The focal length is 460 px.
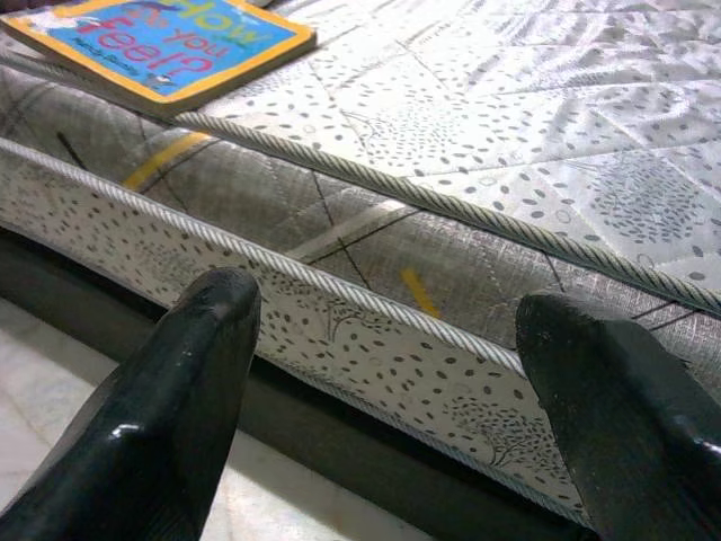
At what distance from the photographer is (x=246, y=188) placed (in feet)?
0.991

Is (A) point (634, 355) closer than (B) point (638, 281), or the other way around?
(A) point (634, 355)

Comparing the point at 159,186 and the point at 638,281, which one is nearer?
the point at 638,281

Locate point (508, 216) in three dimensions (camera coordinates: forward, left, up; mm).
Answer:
(258, -83, 30)

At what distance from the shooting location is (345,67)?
40.2 centimetres

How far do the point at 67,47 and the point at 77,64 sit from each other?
0.022 metres

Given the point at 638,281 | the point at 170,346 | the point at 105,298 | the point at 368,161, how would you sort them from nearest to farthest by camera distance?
the point at 170,346
the point at 638,281
the point at 368,161
the point at 105,298

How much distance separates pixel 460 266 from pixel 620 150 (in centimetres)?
16.6

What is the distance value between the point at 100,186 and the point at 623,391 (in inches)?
15.03

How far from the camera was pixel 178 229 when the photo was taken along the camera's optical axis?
0.338 metres

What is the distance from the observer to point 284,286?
324 mm

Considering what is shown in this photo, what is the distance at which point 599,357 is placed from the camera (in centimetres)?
6.9

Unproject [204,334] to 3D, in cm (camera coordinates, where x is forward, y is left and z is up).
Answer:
(7.0, 2.4, -1.0)

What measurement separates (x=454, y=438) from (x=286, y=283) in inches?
6.90

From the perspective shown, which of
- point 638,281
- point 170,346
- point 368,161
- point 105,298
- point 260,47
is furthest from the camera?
point 105,298

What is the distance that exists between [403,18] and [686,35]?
0.326 metres

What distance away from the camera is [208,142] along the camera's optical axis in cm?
31.1

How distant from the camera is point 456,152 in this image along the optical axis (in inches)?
12.11

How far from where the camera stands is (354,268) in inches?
11.37

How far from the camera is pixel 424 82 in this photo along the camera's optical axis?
1.268ft

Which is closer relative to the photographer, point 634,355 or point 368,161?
point 634,355

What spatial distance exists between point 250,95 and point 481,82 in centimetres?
19.4

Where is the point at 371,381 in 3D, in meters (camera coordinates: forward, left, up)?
(0.355, -0.008, -0.085)
